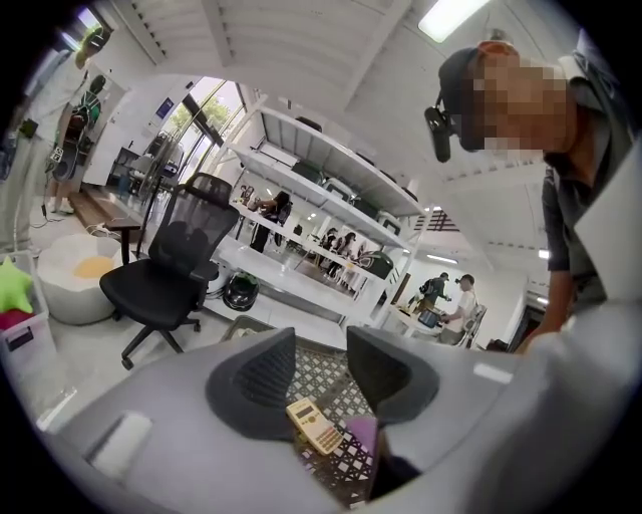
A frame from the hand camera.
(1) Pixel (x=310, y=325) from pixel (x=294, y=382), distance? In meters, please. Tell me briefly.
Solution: The segment joining pixel (x=310, y=325) and pixel (x=294, y=382) has a length of 1.32 m.
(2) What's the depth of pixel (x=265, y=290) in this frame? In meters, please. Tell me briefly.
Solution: The depth of pixel (x=265, y=290) is 1.70 m.
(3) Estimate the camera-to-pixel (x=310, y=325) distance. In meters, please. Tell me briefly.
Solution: The estimated depth of pixel (x=310, y=325) from the camera is 1.62 m.
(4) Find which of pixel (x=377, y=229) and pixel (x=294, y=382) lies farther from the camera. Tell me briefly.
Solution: Between pixel (x=377, y=229) and pixel (x=294, y=382), the object deeper in the scene is pixel (x=377, y=229).
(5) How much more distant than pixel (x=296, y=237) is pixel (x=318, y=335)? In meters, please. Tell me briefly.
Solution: The extra depth of pixel (x=318, y=335) over pixel (x=296, y=237) is 0.37 m.
